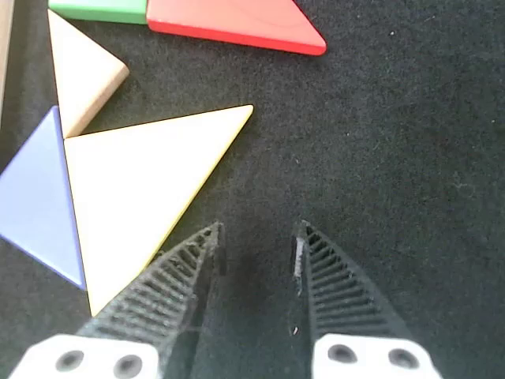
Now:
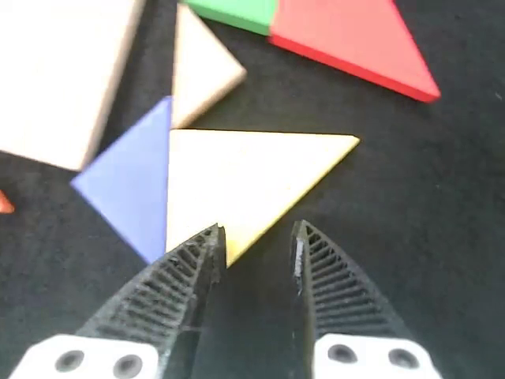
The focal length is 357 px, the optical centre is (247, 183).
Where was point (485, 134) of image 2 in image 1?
[385, 73]
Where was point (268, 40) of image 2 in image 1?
[148, 28]
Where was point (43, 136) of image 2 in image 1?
out of view
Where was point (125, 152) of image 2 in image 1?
[19, 172]
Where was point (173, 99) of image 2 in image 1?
[59, 109]
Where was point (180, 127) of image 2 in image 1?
[71, 134]
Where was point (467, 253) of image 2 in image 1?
[389, 194]
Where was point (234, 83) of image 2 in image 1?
[119, 78]
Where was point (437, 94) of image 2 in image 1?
[325, 45]
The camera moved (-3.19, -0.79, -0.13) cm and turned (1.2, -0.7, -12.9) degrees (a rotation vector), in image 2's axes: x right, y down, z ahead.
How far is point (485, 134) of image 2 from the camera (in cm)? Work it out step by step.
In image 1: (385, 73)
Lens distortion: small
Corrected for the turn = (385, 73) rotated by (-1.2, 0.7, 12.9) degrees = (410, 114)
Parallax in x = 410 - 485 = -75 px
Pixels from centre = 410 - 247 = 163 px
Depth = (focal length * move right - pixels from centre * move ahead) / parallax = (357 * (-3.19) - 163 * (-0.13)) / (-75) = (-1138.83 - (-21.19)) / (-75) = -1117.64 / (-75) = 14.9 cm
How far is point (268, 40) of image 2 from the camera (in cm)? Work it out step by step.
In image 1: (148, 28)
Lens distortion: small
Corrected for the turn = (148, 28) rotated by (-1.2, 0.7, 12.9) degrees = (189, 20)
Parallax in x = 189 - 268 = -79 px
Pixels from centre = 189 - 247 = -58 px
Depth = (focal length * move right - pixels from centre * move ahead) / parallax = (357 * (-3.19) - (-58) * (-0.13)) / (-79) = (-1138.83 - 7.54) / (-79) = -1146.37 / (-79) = 14.5 cm
